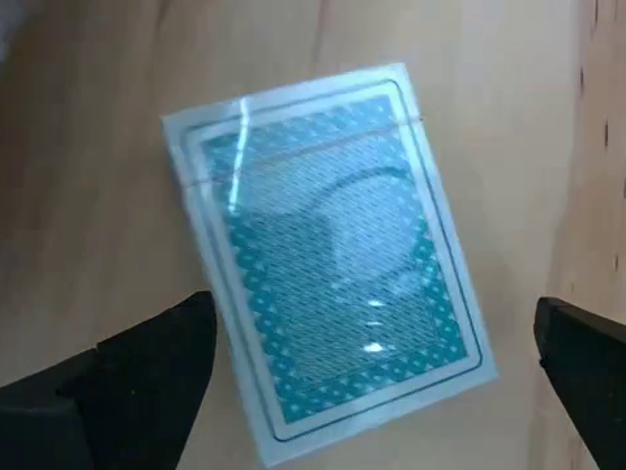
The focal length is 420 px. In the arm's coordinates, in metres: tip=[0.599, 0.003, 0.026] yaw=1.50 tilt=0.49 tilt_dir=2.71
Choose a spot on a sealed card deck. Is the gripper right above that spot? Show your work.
Sealed card deck: at (330, 248)
Where the gripper would land: (379, 313)
Error right in the picture ≈ -0.014 m
Error up in the picture ≈ 0.016 m
Picture right, in the arm's axes = (cos(yaw), sin(yaw)) = (cos(1.50), sin(1.50)) = (0.071, 0.997)
Picture up, in the arm's axes = (-sin(yaw), cos(yaw)) = (-0.997, 0.071)
Move = error right × picture right + error up × picture up = -0.014 × (0.071, 0.997) + 0.016 × (-0.997, 0.071) = (-0.017, -0.013) m
Goal = tip + move = (0.599, 0.003) + (-0.017, -0.013) = (0.582, -0.010) m
Distance to move = √((-0.017)² + (-0.013)²) = 0.021 m
Lined up (within 0.02 m)? 0.021 ≥ 0.02, so no
